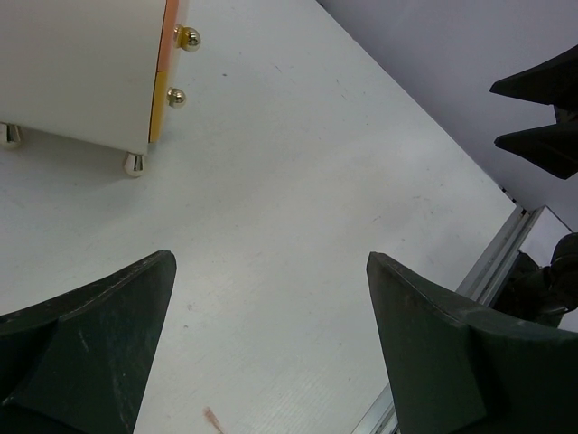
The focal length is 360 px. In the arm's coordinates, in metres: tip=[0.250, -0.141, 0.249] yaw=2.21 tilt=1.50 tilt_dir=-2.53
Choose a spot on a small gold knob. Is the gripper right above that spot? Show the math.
Small gold knob: pixel (190, 36)
Where the gripper would land: (181, 371)
Error right in the image: about -0.063 m, ignoring height (the point only appears right of the landing spot because of the viewpoint)
Error up in the image: about 0.275 m
Image right, in the arm's axes = (cos(yaw), sin(yaw)) = (cos(2.21), sin(2.21)) = (-0.597, 0.803)
Image up, in the arm's axes = (-sin(yaw), cos(yaw)) = (-0.803, -0.597)
Move = error right * image right + error up * image up = -0.063 * (-0.597, 0.803) + 0.275 * (-0.803, -0.597) = (-0.183, -0.215) m
Target = tip + move = (0.250, -0.141) + (-0.183, -0.215) = (0.067, -0.356) m
Length of the move = sqrt((-0.183)^2 + (-0.215)^2) = 0.282 m
Lined up (within 0.02 m)? 0.282 >= 0.02, so no
